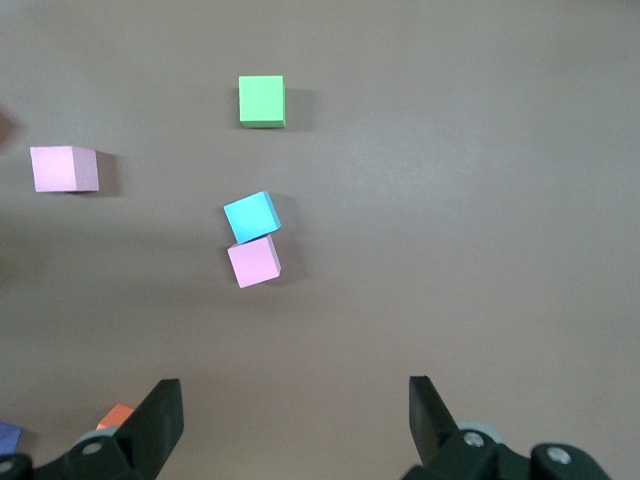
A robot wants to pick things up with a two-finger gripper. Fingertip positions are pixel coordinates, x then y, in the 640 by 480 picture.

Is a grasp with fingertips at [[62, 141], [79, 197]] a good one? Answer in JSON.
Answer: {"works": true}

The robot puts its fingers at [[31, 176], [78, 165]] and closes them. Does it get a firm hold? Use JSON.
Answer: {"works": false, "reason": "finger_hits_object"}

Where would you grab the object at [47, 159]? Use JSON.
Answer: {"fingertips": [[62, 144], [69, 194]]}

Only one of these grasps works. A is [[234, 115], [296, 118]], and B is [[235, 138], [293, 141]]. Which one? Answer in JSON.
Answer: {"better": "A", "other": "misses"}

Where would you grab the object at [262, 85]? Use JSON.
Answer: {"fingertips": [[237, 104], [292, 104]]}

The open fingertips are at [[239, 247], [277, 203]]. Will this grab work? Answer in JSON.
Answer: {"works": false, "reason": "finger_hits_object"}

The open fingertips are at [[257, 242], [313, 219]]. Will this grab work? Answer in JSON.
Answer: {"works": false, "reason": "finger_hits_object"}

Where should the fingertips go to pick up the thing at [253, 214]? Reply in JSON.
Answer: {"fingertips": [[228, 245], [283, 223]]}

